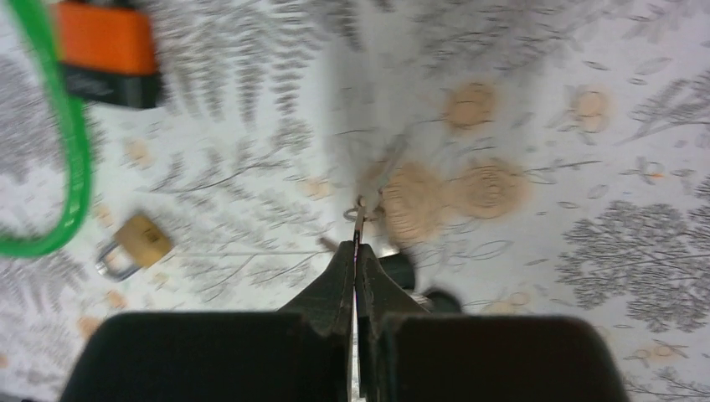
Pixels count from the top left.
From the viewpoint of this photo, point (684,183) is 0.142 m away.
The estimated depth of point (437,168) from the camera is 0.165 m.
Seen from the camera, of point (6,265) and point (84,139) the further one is point (6,265).
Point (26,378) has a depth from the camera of 0.374 m.
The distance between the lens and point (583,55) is 0.133 m.
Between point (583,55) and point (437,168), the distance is 0.069 m.
